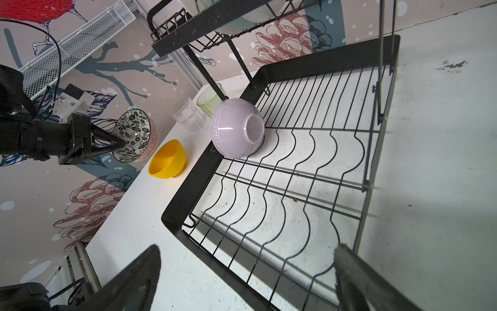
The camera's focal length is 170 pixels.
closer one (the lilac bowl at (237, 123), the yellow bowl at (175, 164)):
The lilac bowl.
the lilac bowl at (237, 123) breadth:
0.096 m.
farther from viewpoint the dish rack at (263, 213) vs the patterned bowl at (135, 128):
The patterned bowl.
